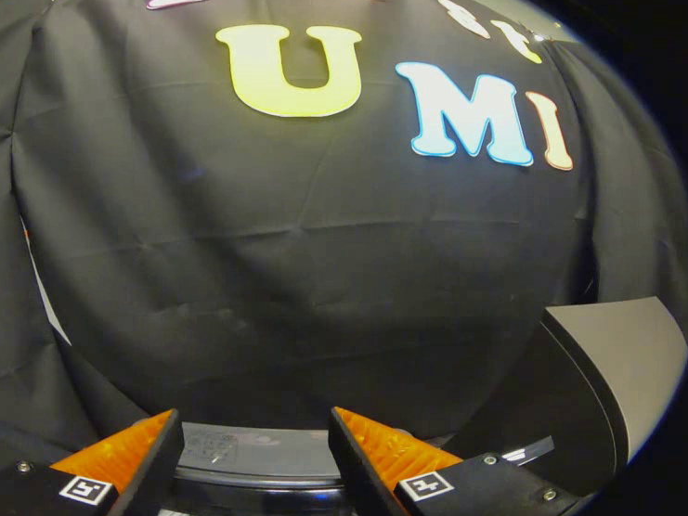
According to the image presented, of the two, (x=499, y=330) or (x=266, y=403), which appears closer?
(x=266, y=403)

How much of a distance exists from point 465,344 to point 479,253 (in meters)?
0.320

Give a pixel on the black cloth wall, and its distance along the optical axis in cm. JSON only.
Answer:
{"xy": [262, 271], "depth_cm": 63.1}

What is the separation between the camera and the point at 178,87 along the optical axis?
459 millimetres

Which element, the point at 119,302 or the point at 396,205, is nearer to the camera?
the point at 119,302

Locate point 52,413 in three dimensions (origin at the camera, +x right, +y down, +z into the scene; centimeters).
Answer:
(-61.6, 38.8, 34.4)

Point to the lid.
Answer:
(595, 381)

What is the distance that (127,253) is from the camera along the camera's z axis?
50.0 centimetres

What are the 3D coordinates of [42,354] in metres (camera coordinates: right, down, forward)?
(-0.620, 0.220, 0.369)

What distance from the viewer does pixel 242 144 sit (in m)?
0.551

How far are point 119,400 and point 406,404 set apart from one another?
88.0 centimetres

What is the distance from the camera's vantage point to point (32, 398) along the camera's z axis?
309 millimetres

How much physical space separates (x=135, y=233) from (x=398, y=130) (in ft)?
2.068

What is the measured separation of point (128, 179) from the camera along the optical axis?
464mm

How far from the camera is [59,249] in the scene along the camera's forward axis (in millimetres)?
409

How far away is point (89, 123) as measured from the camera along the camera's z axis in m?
0.385

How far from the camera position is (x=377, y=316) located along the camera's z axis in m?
0.753

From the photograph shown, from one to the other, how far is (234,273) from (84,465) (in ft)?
1.913

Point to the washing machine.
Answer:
(262, 464)

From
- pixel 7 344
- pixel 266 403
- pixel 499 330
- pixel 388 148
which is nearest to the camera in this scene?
pixel 7 344
